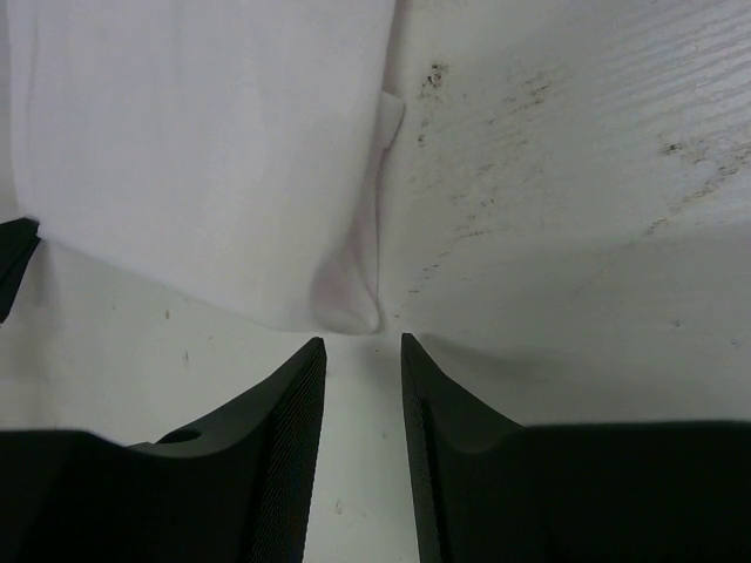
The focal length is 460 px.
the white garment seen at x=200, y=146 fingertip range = 131 mm
